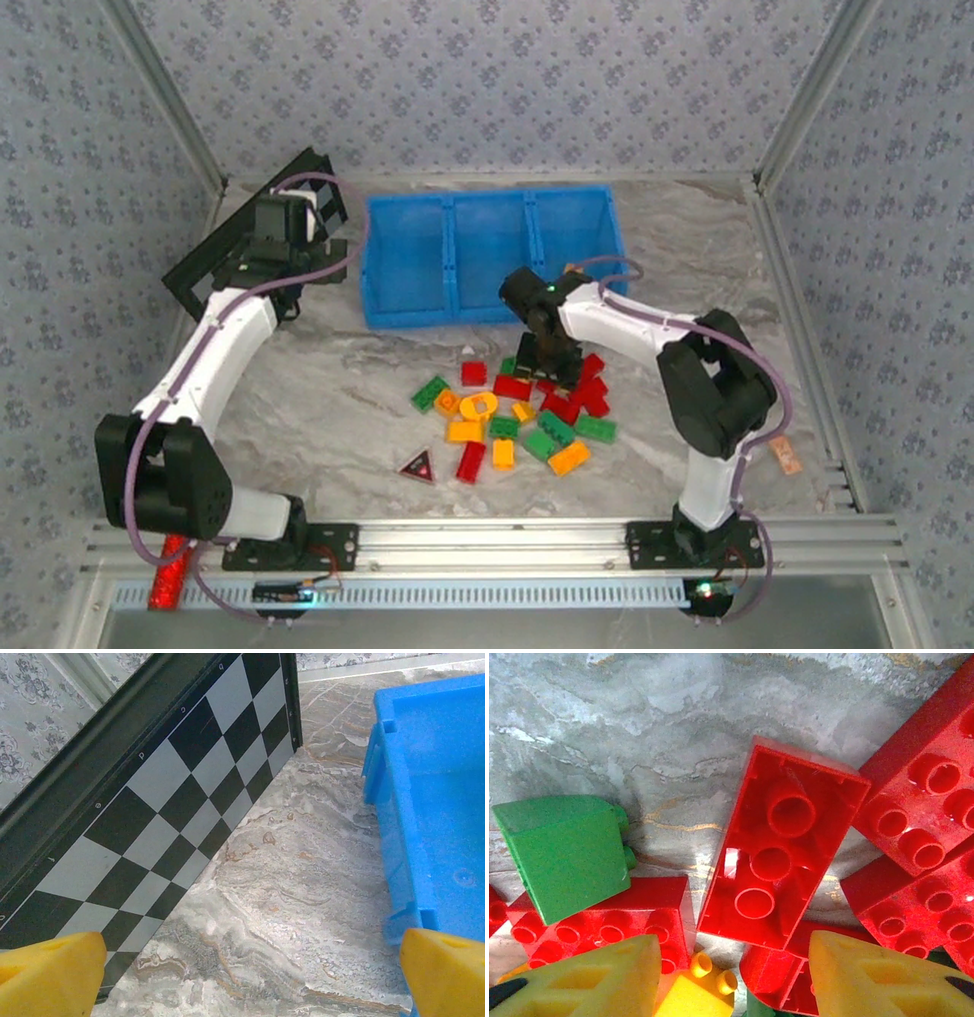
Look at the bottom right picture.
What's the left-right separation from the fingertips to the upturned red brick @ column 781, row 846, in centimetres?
right by 1.3
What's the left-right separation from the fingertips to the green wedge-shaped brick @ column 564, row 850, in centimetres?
left by 5.0
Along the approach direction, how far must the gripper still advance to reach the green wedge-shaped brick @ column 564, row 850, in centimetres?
0.8
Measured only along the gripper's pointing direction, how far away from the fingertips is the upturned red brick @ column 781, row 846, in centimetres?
0.7
